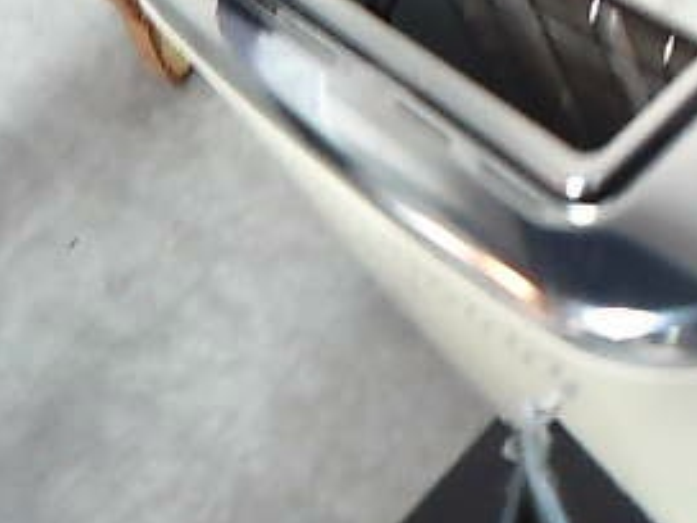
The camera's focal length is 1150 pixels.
Where along the depth axis is the spot at (347, 78), counting from the camera? (Unit: cm) Digits only. 26
which of the spot at (267, 232) and the spot at (682, 29) does the camera see from farther away spot at (267, 232)
What's the depth of the spot at (88, 49) in this frame? (Unit: cm) Digits only. 64
Between the spot at (616, 378) and the spot at (682, 29), how far is it? (Unit: cm) Digits only. 7
Measure the spot at (267, 232) to the spot at (480, 260), straight line. (Unit: cm) Digits only. 29
